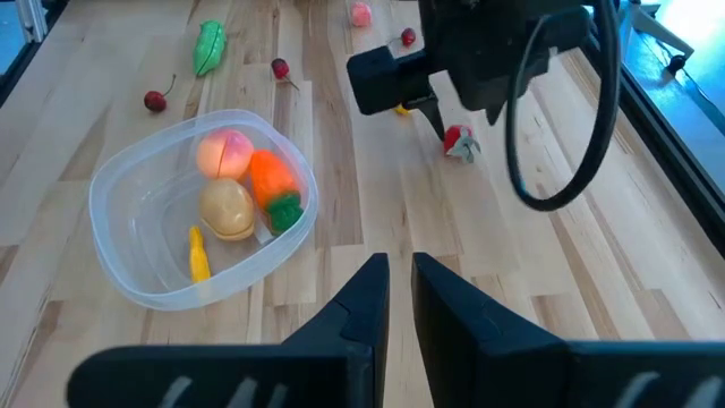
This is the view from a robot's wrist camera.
Would you say the point at (49, 145) or the point at (476, 102) is farther from the camera?
A. the point at (49, 145) B. the point at (476, 102)
A
Could you check which is nearer to the camera, the point at (283, 281) or the point at (112, 107)?
A. the point at (283, 281) B. the point at (112, 107)
A
For the point at (675, 37) and the point at (617, 331), whose distance to the camera is larger?
A. the point at (617, 331) B. the point at (675, 37)
B
Give the depth of the point at (670, 44) relative to the camera.
A. 1093 mm B. 1887 mm
B
What's the length of the vector from the point at (112, 107) to the point at (675, 37)?
A. 648 mm B. 1014 mm C. 2480 mm D. 1586 mm
C
